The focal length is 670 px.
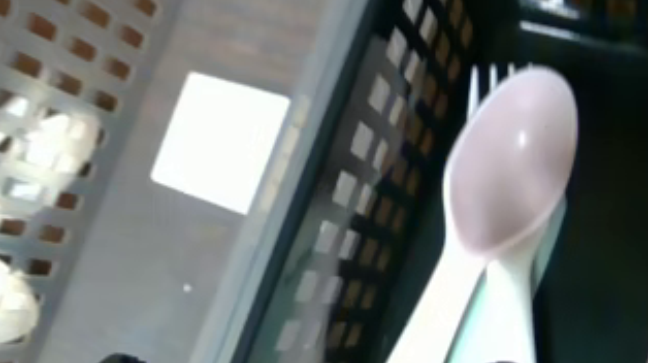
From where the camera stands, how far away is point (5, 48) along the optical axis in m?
0.208

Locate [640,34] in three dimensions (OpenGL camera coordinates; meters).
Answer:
(0.094, 0.044, -0.198)

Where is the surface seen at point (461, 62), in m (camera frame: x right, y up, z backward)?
(0.042, 0.037, -0.208)

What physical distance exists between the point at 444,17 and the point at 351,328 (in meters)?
0.092

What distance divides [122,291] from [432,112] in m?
0.137

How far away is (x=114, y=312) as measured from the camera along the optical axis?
253 millimetres

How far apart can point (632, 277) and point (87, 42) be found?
0.197m

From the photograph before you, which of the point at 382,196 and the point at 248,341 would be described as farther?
the point at 382,196

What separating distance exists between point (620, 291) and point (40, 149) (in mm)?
195

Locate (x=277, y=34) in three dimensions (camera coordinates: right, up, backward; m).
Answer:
(-0.018, 0.056, -0.253)

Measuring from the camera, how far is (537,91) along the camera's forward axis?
0.190 meters

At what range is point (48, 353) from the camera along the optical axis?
261 millimetres

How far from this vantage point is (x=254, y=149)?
0.247m

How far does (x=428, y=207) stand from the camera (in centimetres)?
21.4

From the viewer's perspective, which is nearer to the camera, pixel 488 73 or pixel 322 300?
pixel 322 300

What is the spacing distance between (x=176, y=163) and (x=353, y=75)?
128 mm

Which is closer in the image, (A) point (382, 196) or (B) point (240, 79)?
(A) point (382, 196)

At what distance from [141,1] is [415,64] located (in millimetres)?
129

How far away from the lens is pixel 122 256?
0.843 feet

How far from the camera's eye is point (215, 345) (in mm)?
142

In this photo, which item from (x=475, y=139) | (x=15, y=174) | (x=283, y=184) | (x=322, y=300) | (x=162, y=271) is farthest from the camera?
(x=162, y=271)

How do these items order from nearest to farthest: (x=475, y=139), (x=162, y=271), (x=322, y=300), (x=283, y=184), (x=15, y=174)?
(x=283, y=184) < (x=322, y=300) < (x=475, y=139) < (x=15, y=174) < (x=162, y=271)

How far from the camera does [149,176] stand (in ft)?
0.850
